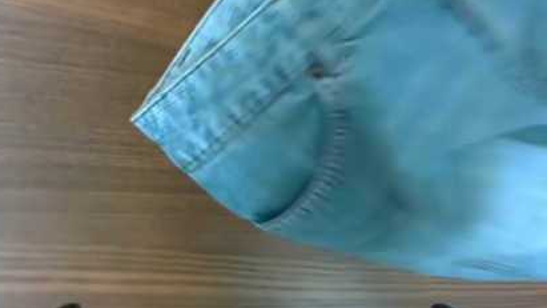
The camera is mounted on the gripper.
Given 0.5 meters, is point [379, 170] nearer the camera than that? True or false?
true
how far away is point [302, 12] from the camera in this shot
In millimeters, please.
253 millimeters
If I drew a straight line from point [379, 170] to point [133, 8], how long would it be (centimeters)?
18.0 centimeters
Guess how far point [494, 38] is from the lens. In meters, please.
0.307 meters
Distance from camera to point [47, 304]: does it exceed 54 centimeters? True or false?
false
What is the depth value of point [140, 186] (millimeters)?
243 millimeters
